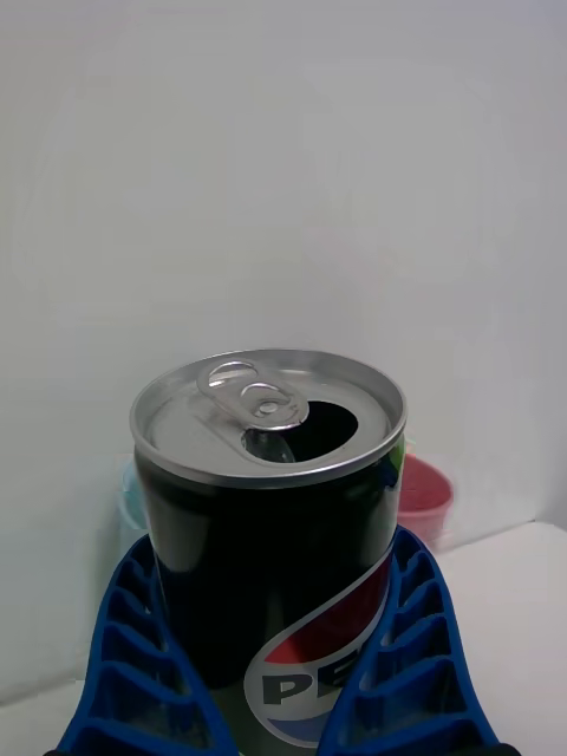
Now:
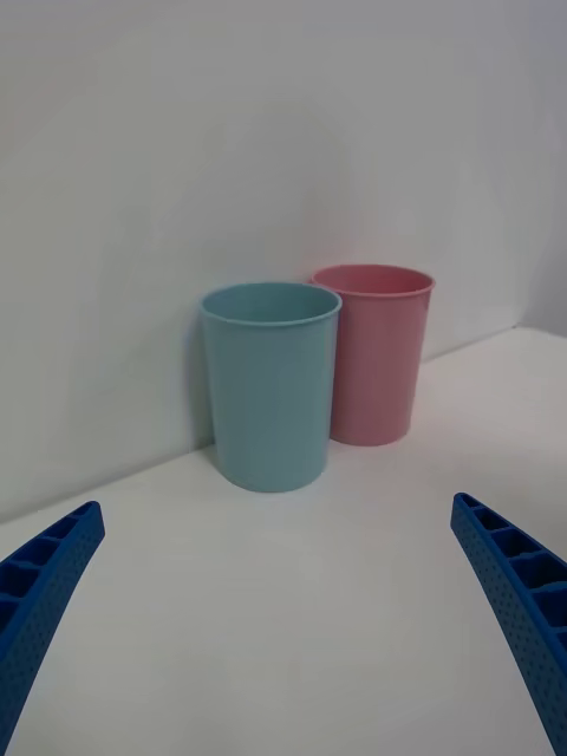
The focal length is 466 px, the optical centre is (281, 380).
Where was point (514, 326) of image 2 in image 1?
[532, 520]
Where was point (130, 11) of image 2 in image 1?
[101, 112]
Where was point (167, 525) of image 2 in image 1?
out of view
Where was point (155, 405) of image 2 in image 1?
[42, 602]
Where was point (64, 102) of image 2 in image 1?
out of view
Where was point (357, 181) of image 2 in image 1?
[366, 340]
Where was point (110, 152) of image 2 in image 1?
[38, 270]
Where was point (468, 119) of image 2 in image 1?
[501, 289]
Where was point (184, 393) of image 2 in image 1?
[91, 587]
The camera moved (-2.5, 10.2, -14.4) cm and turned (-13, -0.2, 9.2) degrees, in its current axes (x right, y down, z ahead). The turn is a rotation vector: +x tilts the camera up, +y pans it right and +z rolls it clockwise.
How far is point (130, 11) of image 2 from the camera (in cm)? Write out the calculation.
In image 1: (101, 112)
Lens distortion: small
Without the rotation = (101, 112) rotated by (13, 0.2, -9.2) degrees = (15, -11)
Shift in x = 15 - 130 = -115 px
Pixels from centre = 15 - 281 = -266 px
Depth = (focal length · move right - pixels from centre · move ahead) / shift = (466 · (-2.5) - (-266) · (-14.4)) / (-115) = (-1165 - 3830.4) / (-115) = -4995.4 / (-115) = 43.4 cm
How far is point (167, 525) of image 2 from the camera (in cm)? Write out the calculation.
In image 1: out of view, so can't triangulate
Depth by eye ≈ 53.5 cm
